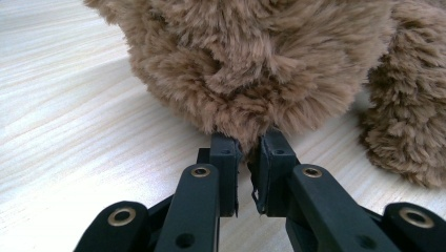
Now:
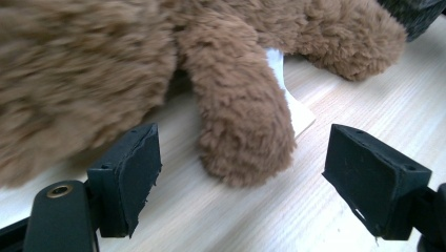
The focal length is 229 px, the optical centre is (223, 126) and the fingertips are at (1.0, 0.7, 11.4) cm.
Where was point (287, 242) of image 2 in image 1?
out of view
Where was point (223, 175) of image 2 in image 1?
[415, 172]
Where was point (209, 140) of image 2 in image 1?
[404, 129]
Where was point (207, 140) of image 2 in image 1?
[400, 129]
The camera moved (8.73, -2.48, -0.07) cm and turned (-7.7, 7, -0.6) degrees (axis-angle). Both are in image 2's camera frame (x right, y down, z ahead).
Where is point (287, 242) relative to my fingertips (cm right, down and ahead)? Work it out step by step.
Same point in image 1: out of view, so can't triangulate
Estimated depth ≈ 13.5 cm
Right of the camera = (x − centre x) × depth / focal length = (287 − 223) × 13.5 / 229 = 3.8 cm
Down from the camera = (y − centre y) × depth / focal length = (242 − 126) × 13.5 / 229 = 6.8 cm
Offset = (right, down, depth) − fingertips = (3.8, 6.8, 13.5) − (1.0, 0.7, 11.4) = (2.8, 6.1, 2.1) cm
Between the fingers? no
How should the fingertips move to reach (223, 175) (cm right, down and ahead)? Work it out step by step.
Same point in image 1: (415, 172)
Lens distortion: small
Without the rotation = (415, 172) rotated by (7.7, -7, 0.6) degrees = (369, 140)
Parallax in x = 369 − 223 = 146 px
Pixels from centre = 369 − 223 = 146 px
Depth = (focal length × move right − pixels from centre × move ahead) / parallax = (229 × 8.73 − 146 × (-0.07)) / 146 = (1999.17 − (-10.22)) / 146 = 2009.39 / 146 = 13.8 cm
Right of the camera = (x − centre x) × depth / focal length = (223 − 223) × 13.8 / 229 = 0.0 cm
Down from the camera = (y − centre y) × depth / focal length = (175 − 126) × 13.8 / 229 = 3.0 cm
Offset = (right, down, depth) − fingertips = (0.0, 3.0, 13.8) − (1.0, 0.7, 11.4) = (-1.0, 2.3, 2.4) cm
Between the fingers? no
